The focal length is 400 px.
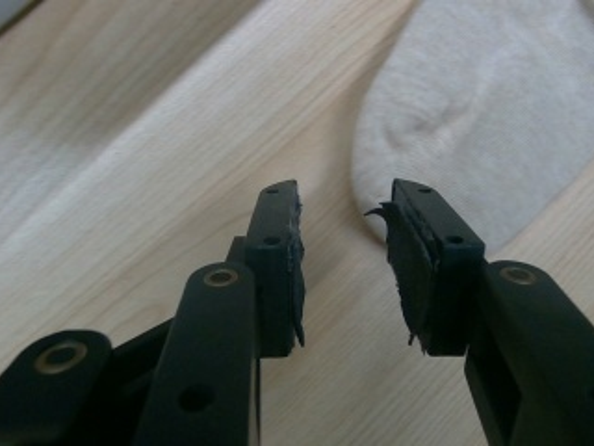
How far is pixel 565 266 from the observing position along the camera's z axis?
0.138 metres

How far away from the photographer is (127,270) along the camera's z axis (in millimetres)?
129

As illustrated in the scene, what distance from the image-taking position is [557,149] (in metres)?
0.138

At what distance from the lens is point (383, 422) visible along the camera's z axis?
0.134 metres

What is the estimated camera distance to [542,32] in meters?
0.138

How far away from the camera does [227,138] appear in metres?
0.132

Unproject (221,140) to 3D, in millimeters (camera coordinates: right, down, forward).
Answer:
(-24, -27, 131)

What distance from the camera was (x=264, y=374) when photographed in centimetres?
13.2

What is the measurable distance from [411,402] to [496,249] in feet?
0.196

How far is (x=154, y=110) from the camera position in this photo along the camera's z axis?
130mm

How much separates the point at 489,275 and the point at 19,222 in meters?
0.133

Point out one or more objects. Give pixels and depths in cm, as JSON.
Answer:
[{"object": "sock", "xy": [515, 112], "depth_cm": 13.7}]

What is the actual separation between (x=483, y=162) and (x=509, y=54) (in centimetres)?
3.9

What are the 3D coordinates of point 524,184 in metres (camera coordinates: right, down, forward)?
(0.080, -0.013, 0.138)

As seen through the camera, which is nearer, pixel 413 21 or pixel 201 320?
pixel 201 320

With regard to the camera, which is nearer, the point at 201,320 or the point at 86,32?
the point at 201,320

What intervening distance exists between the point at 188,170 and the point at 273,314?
69 millimetres
